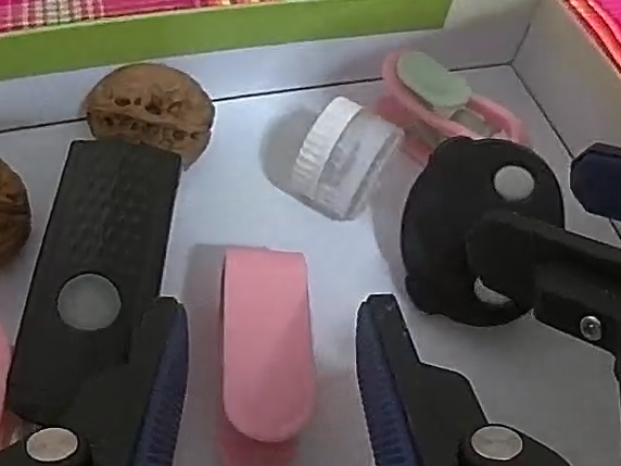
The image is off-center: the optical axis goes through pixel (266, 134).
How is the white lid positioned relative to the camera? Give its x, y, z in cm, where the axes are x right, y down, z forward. 1.7, 0.3, 15.9
